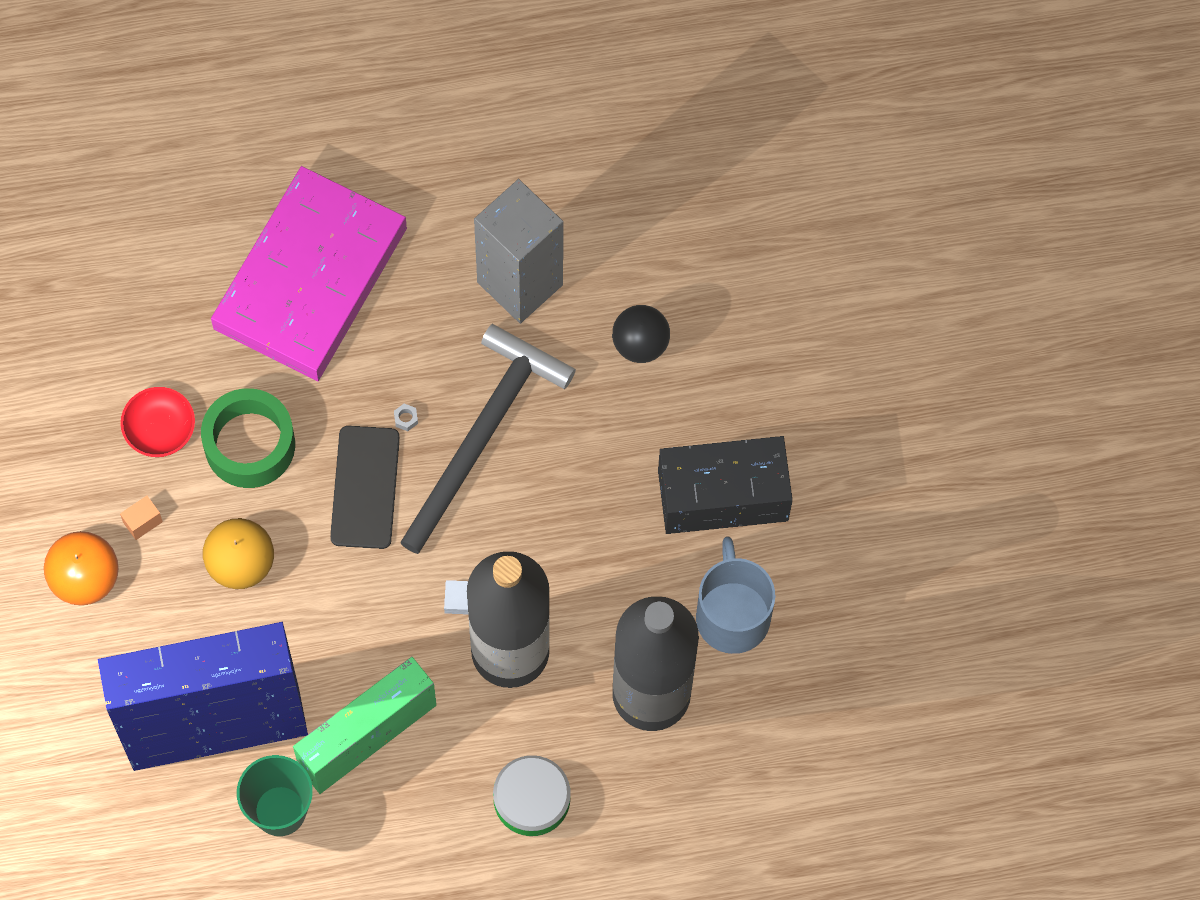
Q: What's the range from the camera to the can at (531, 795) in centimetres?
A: 410 cm
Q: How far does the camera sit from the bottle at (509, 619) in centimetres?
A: 394 cm
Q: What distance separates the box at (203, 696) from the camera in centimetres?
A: 391 cm
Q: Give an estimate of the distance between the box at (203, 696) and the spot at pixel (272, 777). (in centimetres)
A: 22 cm
